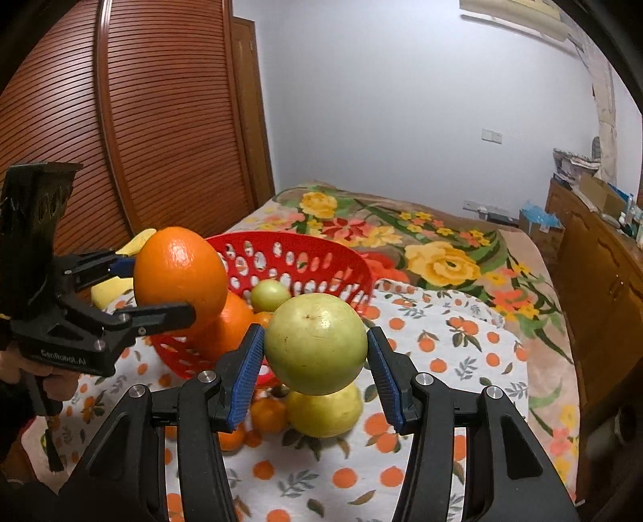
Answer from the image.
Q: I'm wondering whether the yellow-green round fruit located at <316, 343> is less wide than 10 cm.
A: yes
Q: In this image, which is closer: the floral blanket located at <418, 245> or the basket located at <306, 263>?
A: the basket
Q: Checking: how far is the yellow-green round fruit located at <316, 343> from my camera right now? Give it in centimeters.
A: 10.1 cm
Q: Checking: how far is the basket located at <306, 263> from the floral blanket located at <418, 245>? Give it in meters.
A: 0.761 m
